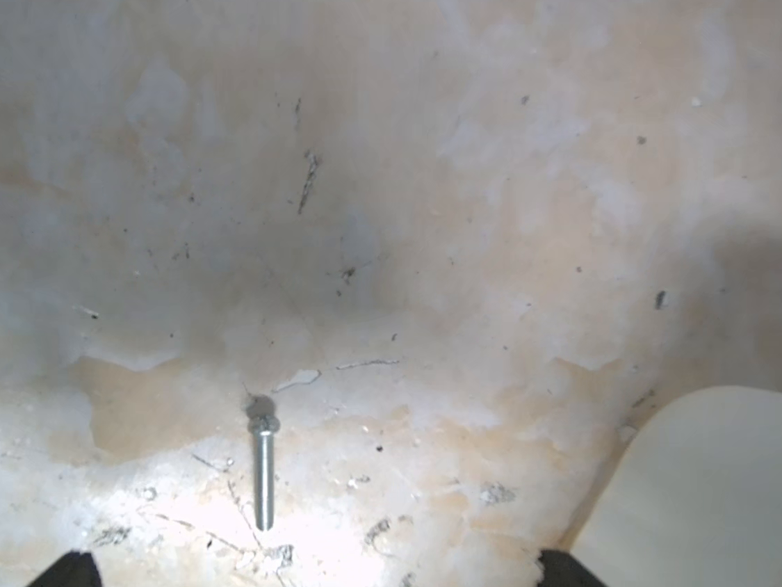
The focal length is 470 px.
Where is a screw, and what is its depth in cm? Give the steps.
Pixel: (265, 425)
Endpoints: (264, 415), (264, 530)
Apparent span = 530 - 415 = 115 px
Real span ≈ 3.4 cm
Depth = focal length · real span / apparent span = 470 · 3.4 / 115 = 13.9 cm
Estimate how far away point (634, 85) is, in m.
0.151
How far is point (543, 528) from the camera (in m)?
0.165
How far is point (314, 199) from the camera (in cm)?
13.6
